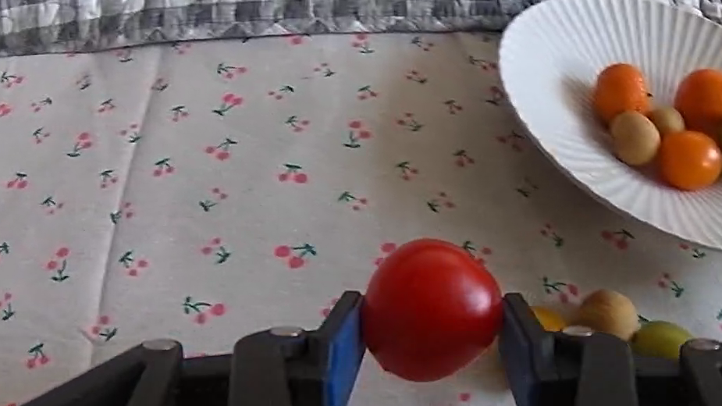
(1) Is the red tomato seen at (430, 315) to the right of the cherry-print cloth seen at (57, 212) or to the left of it, in the image?
Solution: right
(2) Is the red tomato seen at (430, 315) wider than 0.05m in width?
Solution: No
(3) In which direction, left or right, would the white ribbed plate seen at (560, 44) need to slide to be horizontally centred in this wrist-camera image?
Solution: left
(4) To reach the cherry-print cloth seen at (57, 212), which vertical direction in the picture must the red tomato seen at (430, 315) travel?
Solution: up
(5) To drag the white ribbed plate seen at (560, 44) across to the cherry-print cloth seen at (57, 212), does it go up or down in the image?
Solution: down
